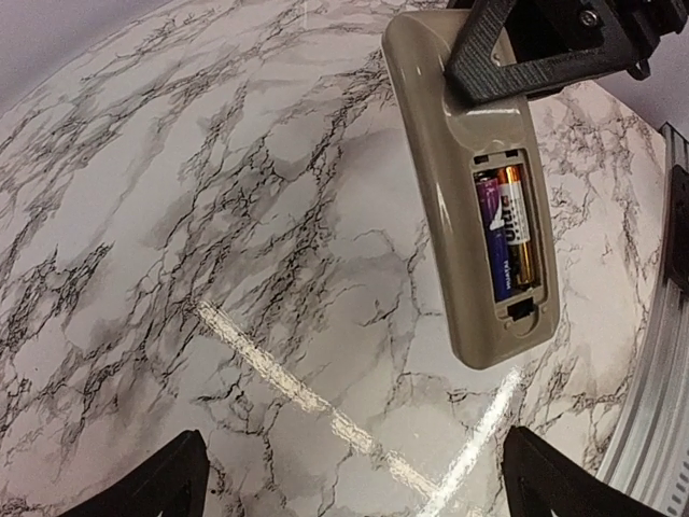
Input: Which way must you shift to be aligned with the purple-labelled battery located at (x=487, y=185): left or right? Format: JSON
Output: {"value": "right"}
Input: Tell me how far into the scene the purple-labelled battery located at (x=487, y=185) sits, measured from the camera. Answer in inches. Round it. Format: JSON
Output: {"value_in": 4}
